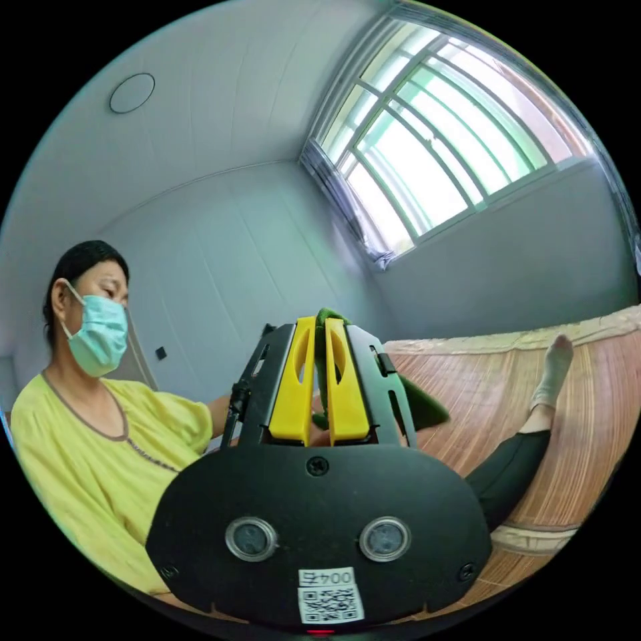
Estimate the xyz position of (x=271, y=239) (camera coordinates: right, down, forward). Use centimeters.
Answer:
(-62.3, -104.6, 208.0)

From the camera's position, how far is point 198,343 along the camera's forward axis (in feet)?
5.909

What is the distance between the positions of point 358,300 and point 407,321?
29.18 inches

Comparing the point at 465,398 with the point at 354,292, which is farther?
the point at 354,292

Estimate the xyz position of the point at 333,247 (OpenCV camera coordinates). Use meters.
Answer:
(0.137, -1.017, 2.304)

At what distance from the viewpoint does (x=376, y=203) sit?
1986 mm

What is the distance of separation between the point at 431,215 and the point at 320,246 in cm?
136.5

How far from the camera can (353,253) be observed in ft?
7.832

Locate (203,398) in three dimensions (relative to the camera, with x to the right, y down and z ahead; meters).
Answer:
(-1.357, 0.818, 1.779)

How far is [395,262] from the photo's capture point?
2.101 m

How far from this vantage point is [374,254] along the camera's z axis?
221.9cm

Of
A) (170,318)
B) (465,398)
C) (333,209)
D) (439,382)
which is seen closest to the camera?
(465,398)

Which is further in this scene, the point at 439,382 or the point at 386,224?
the point at 386,224

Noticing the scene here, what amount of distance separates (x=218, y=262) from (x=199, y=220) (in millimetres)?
663

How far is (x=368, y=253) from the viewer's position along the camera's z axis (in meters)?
2.242

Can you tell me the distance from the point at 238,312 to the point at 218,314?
23.0 centimetres

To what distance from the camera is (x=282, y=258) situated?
2114 millimetres

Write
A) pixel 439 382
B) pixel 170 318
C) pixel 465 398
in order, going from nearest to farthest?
pixel 465 398
pixel 439 382
pixel 170 318

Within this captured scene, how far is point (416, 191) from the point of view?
5.116 feet

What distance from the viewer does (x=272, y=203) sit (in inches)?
82.35

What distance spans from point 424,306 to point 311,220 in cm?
180.1

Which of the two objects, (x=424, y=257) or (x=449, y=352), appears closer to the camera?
(x=449, y=352)

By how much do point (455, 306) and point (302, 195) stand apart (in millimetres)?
2382
